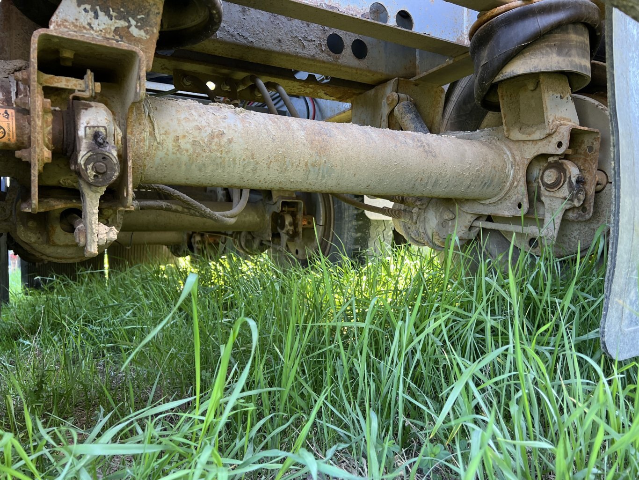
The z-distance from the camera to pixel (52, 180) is 1.17 meters.
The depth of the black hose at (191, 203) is 1.54 meters.
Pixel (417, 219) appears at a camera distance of 1.75 meters.
